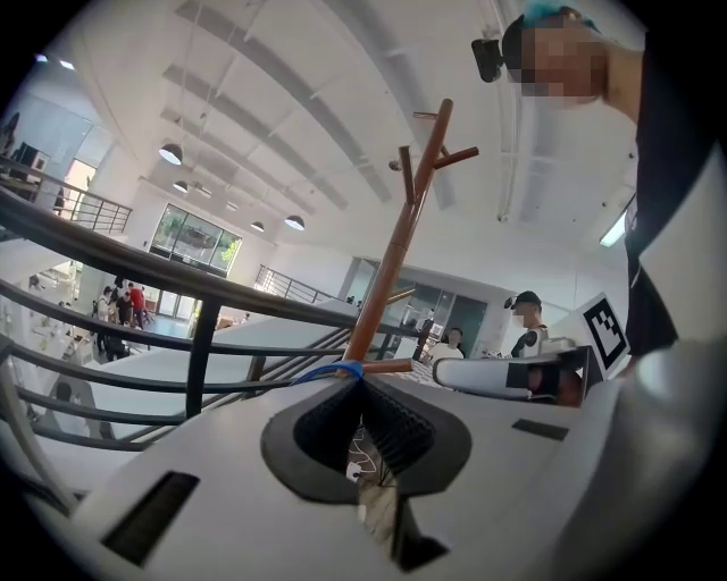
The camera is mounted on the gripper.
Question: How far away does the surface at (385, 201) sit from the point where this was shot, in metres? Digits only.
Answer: 3.86

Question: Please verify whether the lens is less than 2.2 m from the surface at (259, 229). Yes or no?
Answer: No

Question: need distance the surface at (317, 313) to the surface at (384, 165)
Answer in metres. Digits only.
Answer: 3.30

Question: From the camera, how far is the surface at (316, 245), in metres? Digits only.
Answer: 5.07

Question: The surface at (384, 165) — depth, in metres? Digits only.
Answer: 2.80

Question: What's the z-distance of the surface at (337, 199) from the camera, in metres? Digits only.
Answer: 4.32

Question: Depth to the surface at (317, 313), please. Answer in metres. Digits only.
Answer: 0.75

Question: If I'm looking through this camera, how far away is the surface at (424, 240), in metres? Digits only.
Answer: 3.28

